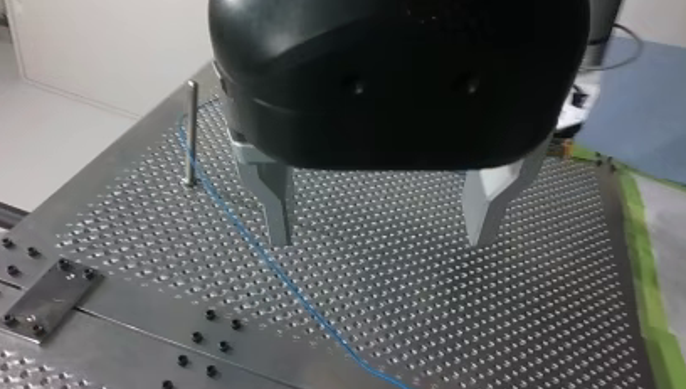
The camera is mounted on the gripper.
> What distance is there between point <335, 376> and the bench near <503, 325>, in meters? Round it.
Approximately 0.24 meters.
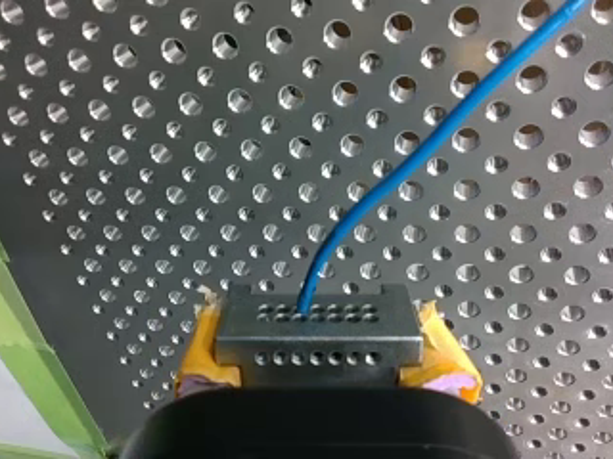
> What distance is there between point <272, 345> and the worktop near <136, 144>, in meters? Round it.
Approximately 0.16 meters.
